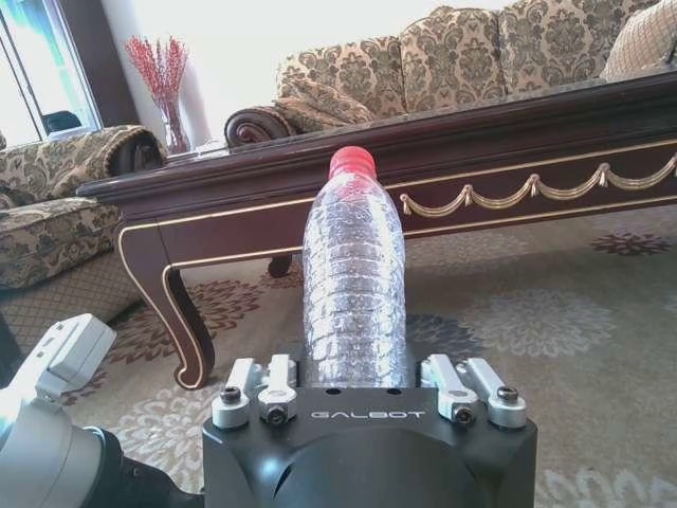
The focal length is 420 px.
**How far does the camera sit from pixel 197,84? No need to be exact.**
Close to 287 cm.

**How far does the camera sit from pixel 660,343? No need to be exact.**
Close to 82 cm.

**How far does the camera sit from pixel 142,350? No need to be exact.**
Close to 124 cm.

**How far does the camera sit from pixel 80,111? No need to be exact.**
Close to 271 cm.

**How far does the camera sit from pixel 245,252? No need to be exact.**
Close to 84 cm.

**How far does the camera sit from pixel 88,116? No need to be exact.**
Close to 264 cm.

